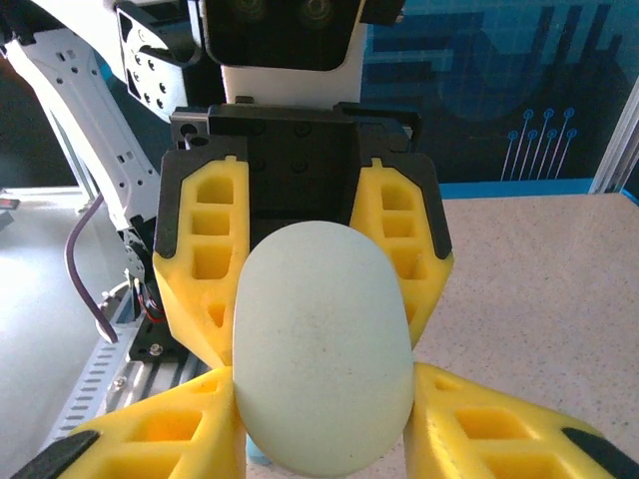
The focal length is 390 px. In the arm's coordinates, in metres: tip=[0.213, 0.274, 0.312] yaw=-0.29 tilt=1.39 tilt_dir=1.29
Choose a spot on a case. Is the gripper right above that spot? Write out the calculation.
Case: at (320, 344)
Where the gripper would land: (326, 388)
Offset right in the picture: about -0.002 m
Offset up in the picture: about 0.002 m
Picture right, in the arm's axes = (cos(yaw), sin(yaw)) = (cos(-0.29), sin(-0.29)) = (0.958, -0.286)
Picture up, in the arm's axes = (-sin(yaw), cos(yaw)) = (0.286, 0.958)
Move = offset right * picture right + offset up * picture up = -0.002 * (0.958, -0.286) + 0.002 * (0.286, 0.958) = (-0.001, 0.002) m
New position = tip + move = (0.213, 0.274) + (-0.001, 0.002) = (0.212, 0.276) m
Length of the move = sqrt((-0.001)^2 + 0.002^2) = 0.002 m
Lined up (within 0.02 m)? 0.002 < 0.02, so yes
